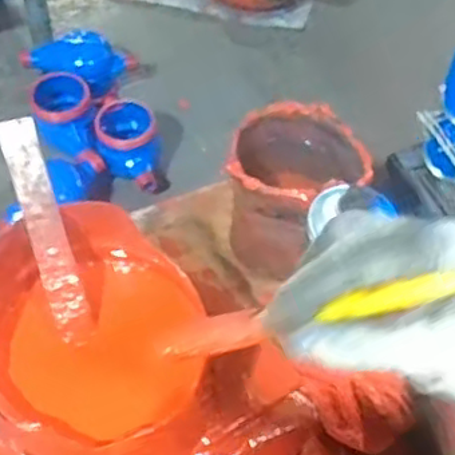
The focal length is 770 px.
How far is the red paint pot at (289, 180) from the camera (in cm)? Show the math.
Edge pixels: (349, 125), (233, 254)
Actual size ≈ 14.9 cm
Size in pixels = sqrt((349 - 233)^2 + (254 - 125)^2) = 173 px
Depth = focal length * actual size / size in pixels = 770 * 14.9 / 173 = 66.3 cm
